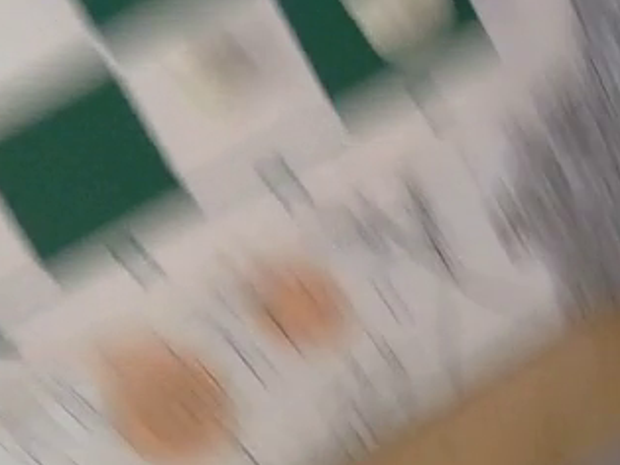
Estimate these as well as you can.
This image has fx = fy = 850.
Prompt: Say whether pixel (172, 66) is located less than 10 cm from the camera that shot this.
Response: Nope

Prompt: What distance separates pixel (483, 448) from the camera?
Response: Approx. 19.8 cm

Prompt: How far is pixel (567, 158) from me, looking through this camera?
Response: Approx. 19.2 cm

Prompt: distance from camera to pixel (199, 8)?
Response: Approx. 18.2 cm

Prompt: From the camera, how far is pixel (321, 251)?
Response: Approx. 19.2 cm

Prompt: How far apart are pixel (172, 66) and pixel (520, 395) in real space, point to point?
Response: Approx. 10.9 cm

